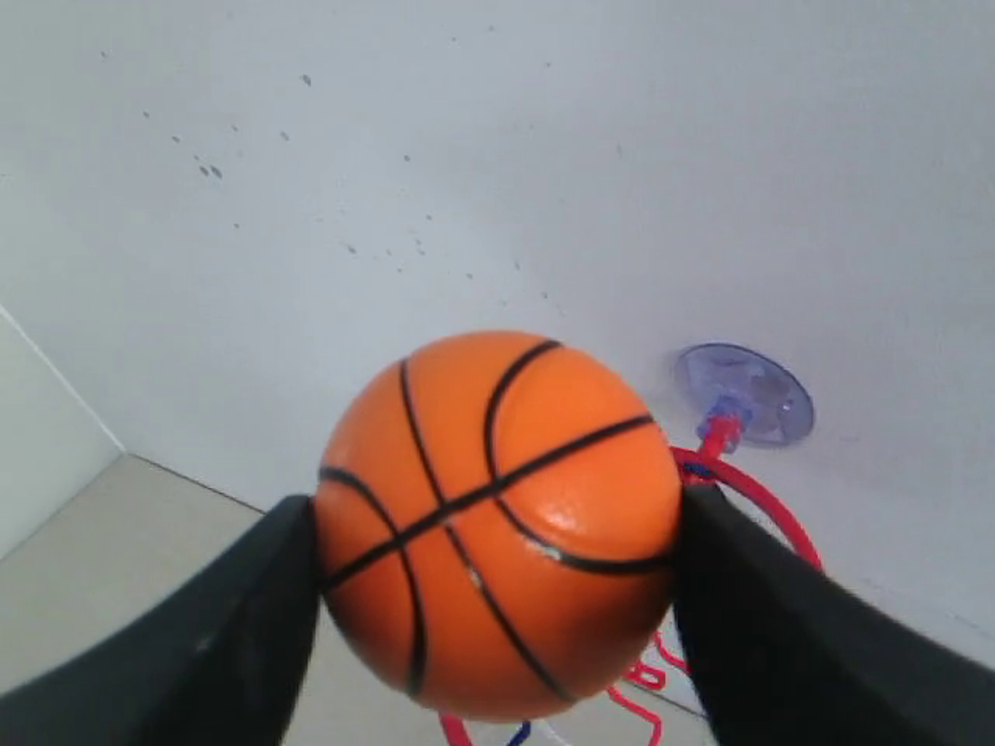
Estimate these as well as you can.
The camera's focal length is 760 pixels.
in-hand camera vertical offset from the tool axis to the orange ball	up: 0.02 m
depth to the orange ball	0.10 m
